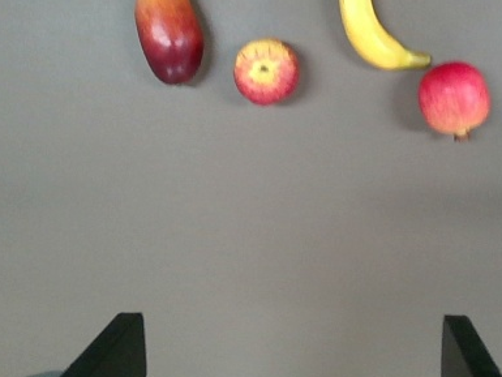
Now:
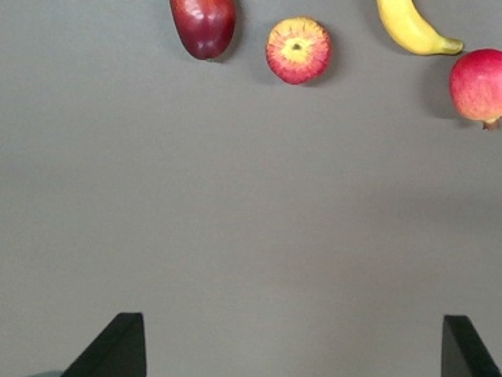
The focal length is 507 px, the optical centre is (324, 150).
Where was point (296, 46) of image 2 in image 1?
[263, 68]
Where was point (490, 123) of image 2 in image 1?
[460, 134]
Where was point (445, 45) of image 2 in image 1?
[412, 59]
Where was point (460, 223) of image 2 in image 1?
[439, 234]
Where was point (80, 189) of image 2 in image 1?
[59, 218]
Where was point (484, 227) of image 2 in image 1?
[462, 237]
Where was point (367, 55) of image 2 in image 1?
[336, 72]
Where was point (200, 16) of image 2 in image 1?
[167, 43]
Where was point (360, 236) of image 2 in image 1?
[340, 252]
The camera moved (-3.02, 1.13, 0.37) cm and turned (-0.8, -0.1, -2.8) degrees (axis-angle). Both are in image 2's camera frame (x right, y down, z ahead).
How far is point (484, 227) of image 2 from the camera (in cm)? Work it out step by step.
Same point in image 1: (462, 237)
Lens distortion: small
With the camera's turn undone = (462, 237) rotated by (0.8, 0.1, 2.8) degrees = (458, 236)
Shift in x = 458 - 484 = -26 px
Pixels from centre = 458 - 324 = 134 px
Depth = (focal length * move right - pixels from centre * move ahead) / shift = (507 * (-3.02) - 134 * 0.37) / (-26) = (-1531.14 - 49.58) / (-26) = -1580.72 / (-26) = 60.8 cm
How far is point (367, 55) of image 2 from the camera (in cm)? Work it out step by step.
Same point in image 1: (336, 72)
Lens distortion: small
With the camera's turn undone = (336, 72) rotated by (0.8, 0.1, 2.8) degrees = (341, 65)
Shift in x = 341 - 367 = -26 px
Pixels from centre = 341 - 324 = 17 px
Depth = (focal length * move right - pixels from centre * move ahead) / shift = (507 * (-3.02) - 17 * 0.37) / (-26) = (-1531.14 - 6.29) / (-26) = -1537.43 / (-26) = 59.1 cm
